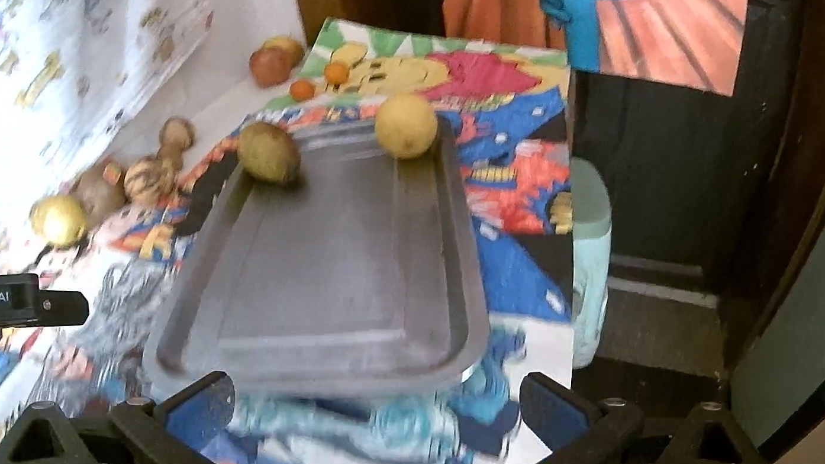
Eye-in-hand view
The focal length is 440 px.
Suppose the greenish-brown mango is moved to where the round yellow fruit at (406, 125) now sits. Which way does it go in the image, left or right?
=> Right.
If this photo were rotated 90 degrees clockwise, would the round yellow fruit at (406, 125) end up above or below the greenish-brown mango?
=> Below.
